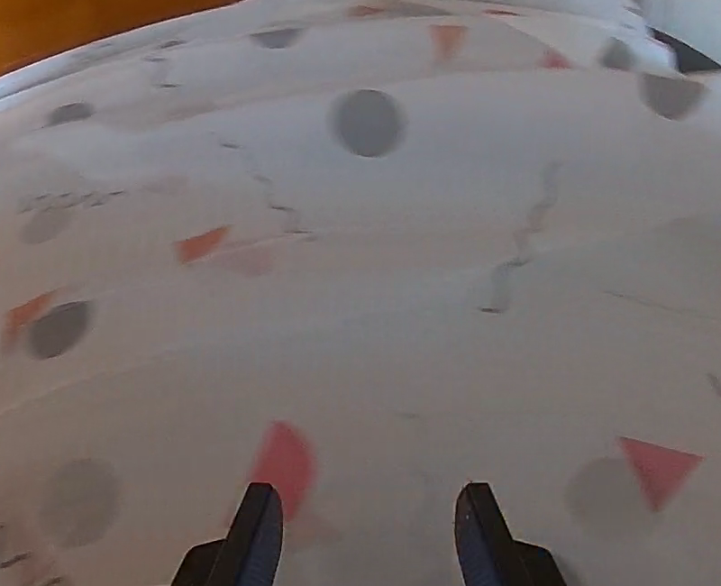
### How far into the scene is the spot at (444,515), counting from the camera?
0.14 m

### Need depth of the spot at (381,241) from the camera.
0.22 m

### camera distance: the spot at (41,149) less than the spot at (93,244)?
No

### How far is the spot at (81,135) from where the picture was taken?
0.28 m

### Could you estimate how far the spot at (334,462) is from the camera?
0.16 m

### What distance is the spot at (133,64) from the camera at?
0.29 m

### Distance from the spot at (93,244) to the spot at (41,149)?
0.10 m

